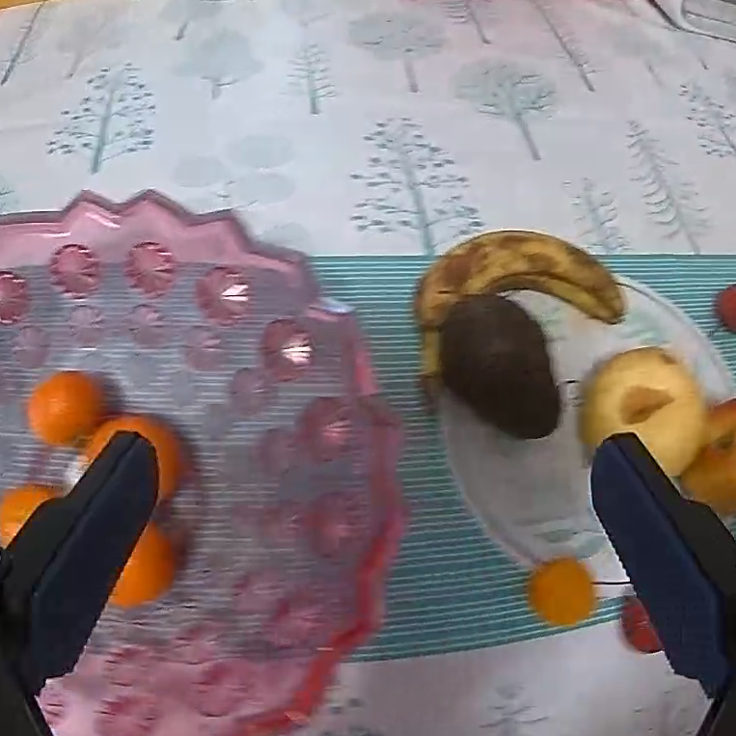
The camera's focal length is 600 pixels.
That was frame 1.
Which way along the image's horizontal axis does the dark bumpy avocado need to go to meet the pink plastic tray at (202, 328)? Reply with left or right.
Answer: Left.
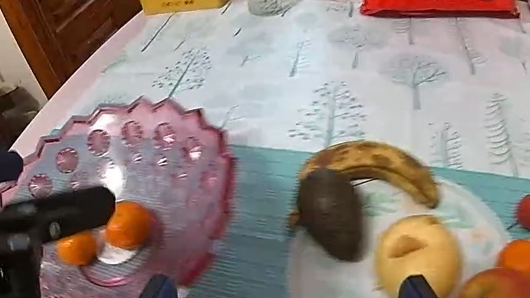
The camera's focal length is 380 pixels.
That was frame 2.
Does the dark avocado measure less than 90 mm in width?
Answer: Yep.
